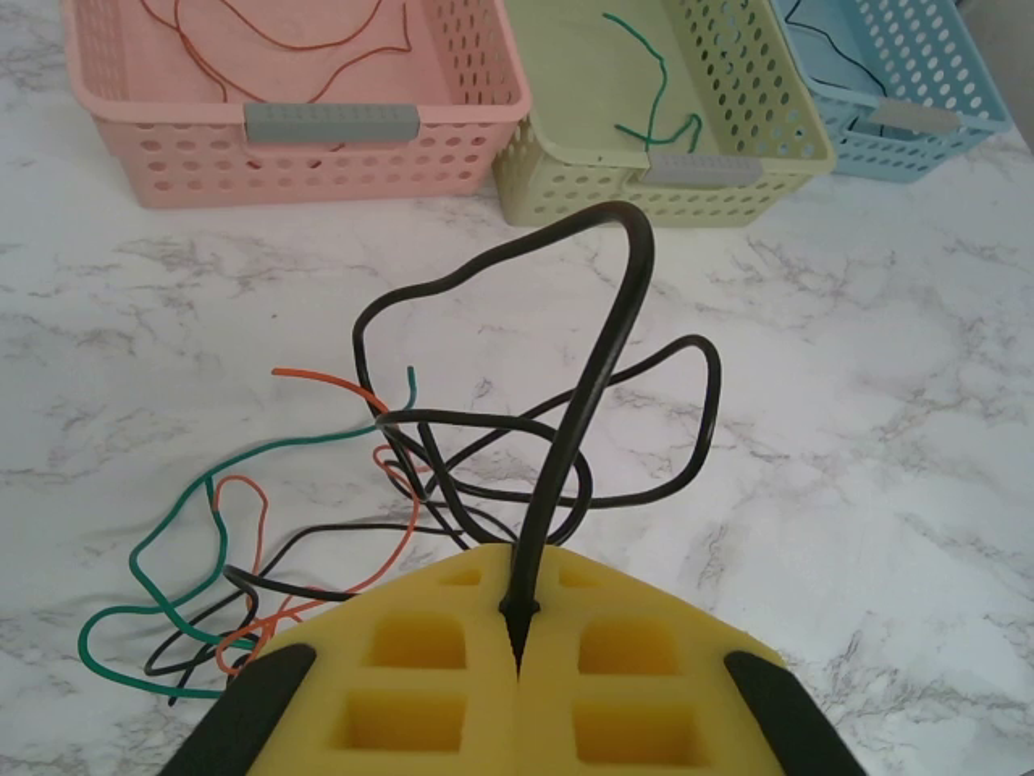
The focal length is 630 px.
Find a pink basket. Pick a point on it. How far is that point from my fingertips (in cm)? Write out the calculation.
Where the fingertips would meet: pixel (521, 584), depth: about 9.5 cm
Pink basket: pixel (188, 149), depth: about 29.0 cm
Forward = object depth - fingertip depth = 29.0 - 9.5 = 19.5 cm
Right of the fingertips: about -15.3 cm
Down from the fingertips: about -14.0 cm
Distance = sqrt(forward^2 + right^2 + down^2) = sqrt(19.5^2 + (-15.3)^2 + (-14.0)^2) = 28.5 cm
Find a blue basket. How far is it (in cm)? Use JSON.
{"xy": [921, 68], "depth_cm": 55.0}
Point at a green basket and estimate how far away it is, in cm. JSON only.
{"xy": [763, 144], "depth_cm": 44.7}
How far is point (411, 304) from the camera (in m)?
0.361
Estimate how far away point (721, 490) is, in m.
0.378
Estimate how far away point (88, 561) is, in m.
0.268
